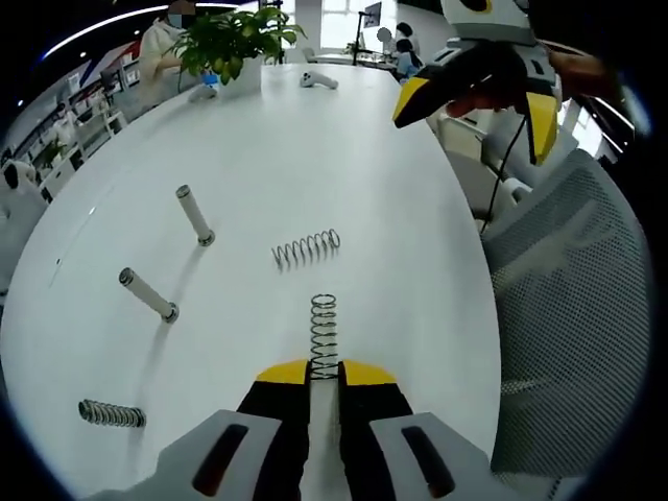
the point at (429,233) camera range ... 19.6 centimetres
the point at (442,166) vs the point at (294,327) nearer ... The point at (294,327)
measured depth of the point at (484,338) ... 13.7 centimetres
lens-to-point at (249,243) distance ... 17.9 centimetres
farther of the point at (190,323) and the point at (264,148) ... The point at (264,148)
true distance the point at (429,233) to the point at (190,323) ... 22.1 centimetres
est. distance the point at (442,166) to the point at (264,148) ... 26.1 centimetres
